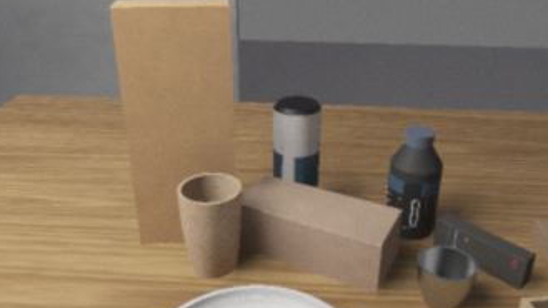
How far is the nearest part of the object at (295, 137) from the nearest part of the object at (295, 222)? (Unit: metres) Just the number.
0.006
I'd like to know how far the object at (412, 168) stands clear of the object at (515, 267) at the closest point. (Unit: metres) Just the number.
0.012
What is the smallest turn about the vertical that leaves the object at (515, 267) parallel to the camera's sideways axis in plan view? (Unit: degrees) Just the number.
49
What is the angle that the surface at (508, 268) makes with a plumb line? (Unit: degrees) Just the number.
0
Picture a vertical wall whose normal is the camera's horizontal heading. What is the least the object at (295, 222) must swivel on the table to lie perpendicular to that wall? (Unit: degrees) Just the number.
62
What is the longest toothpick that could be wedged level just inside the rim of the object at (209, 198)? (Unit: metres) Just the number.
0.053
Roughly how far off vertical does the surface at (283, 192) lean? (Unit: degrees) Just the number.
90
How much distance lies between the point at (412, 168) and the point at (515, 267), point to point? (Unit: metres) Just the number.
0.132
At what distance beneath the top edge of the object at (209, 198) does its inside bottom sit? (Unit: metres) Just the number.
0.085
